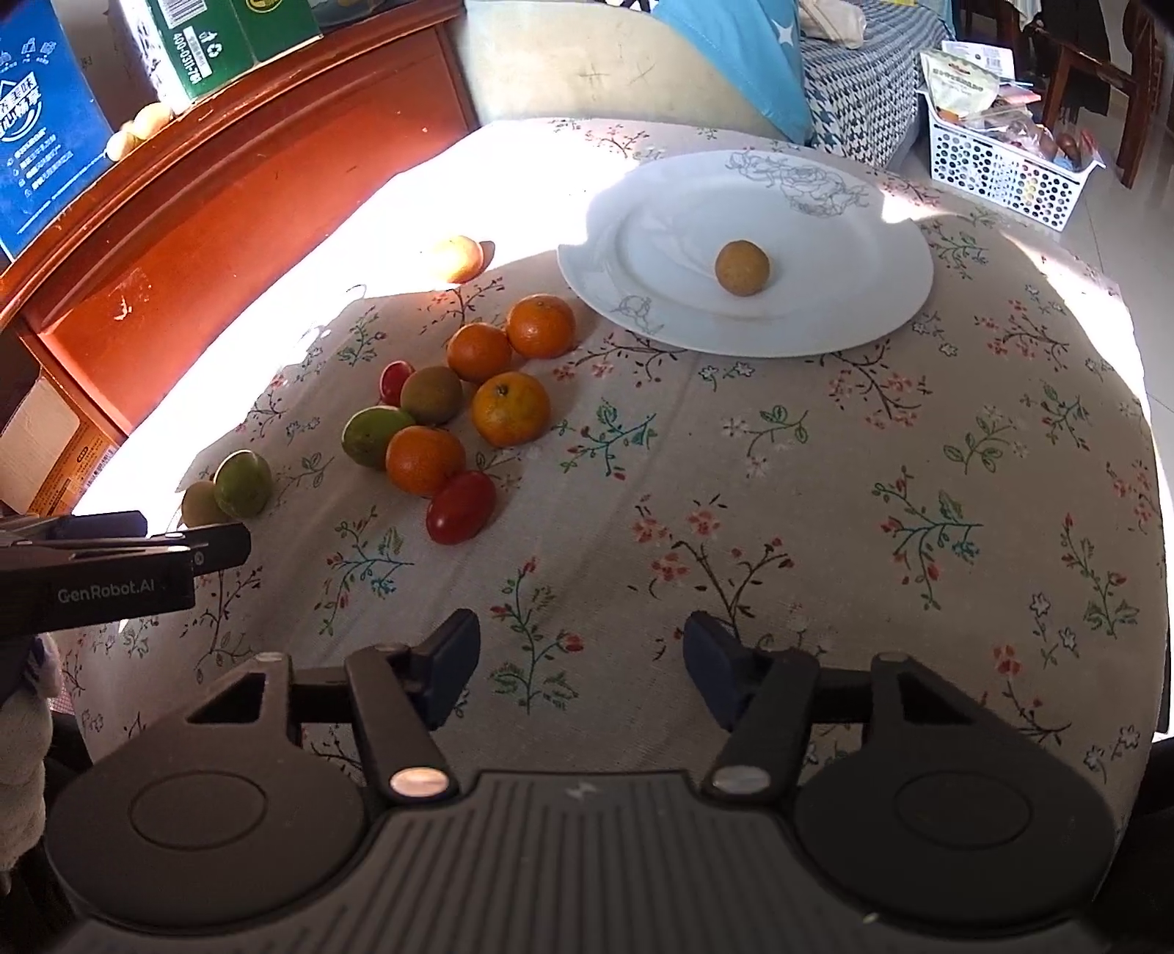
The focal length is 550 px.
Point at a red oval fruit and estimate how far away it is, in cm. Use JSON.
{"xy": [397, 372], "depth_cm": 24.8}
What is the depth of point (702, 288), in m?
0.251
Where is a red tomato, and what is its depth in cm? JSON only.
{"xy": [462, 508], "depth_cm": 19.3}
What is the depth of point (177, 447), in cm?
28.4
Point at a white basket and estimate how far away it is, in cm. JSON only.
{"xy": [984, 166], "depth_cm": 74.8}
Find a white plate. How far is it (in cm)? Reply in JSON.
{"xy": [850, 276], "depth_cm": 23.7}
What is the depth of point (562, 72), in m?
0.377
